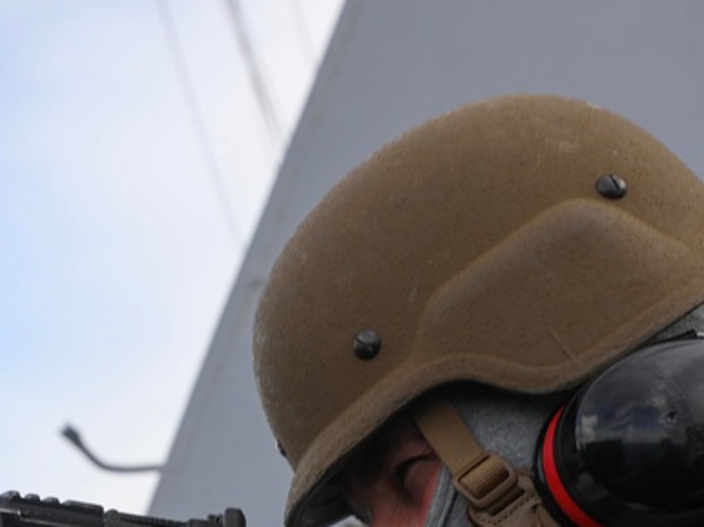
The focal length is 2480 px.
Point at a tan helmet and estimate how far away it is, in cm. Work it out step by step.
Pixel: (476, 274)
Edges: (258, 383), (692, 172)
Apparent size = √((692 - 258)² + (383 - 172)²) = 483 px
Actual size ≈ 26.0 cm
Depth = focal length × actual size / apparent size = 2480 × 26.0 / 483 = 133.5 cm
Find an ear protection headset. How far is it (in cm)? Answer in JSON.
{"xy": [688, 438], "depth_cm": 119.3}
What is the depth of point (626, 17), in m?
1.91
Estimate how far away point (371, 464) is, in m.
1.38
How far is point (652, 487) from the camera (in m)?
1.20
